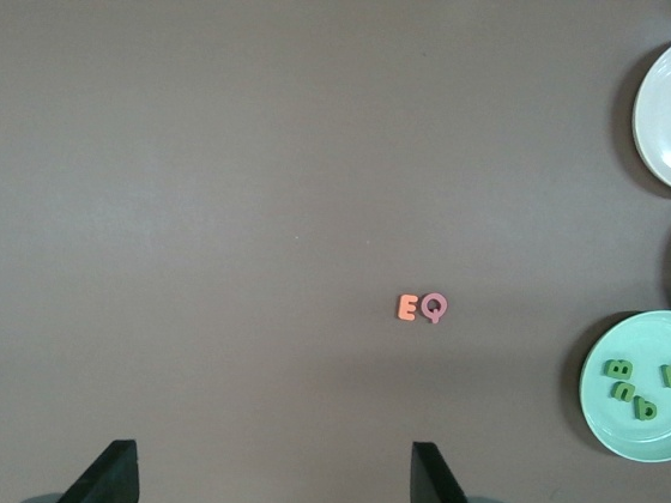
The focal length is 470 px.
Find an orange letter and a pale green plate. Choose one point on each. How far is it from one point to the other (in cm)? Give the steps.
Orange letter: at (407, 308), depth ≈ 59.3 cm
Pale green plate: at (647, 340), depth ≈ 60.6 cm
Offset across the image ≈ 32.3 cm
Depth offset = 60.6 - 59.3 = 1.3 cm
Distance = sqrt(offset across the image^2 + depth offset^2) = sqrt(32.3^2 + 1.3^2) = 32.3 cm
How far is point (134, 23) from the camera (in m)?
0.565
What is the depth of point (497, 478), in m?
0.622
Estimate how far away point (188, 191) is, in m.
0.582
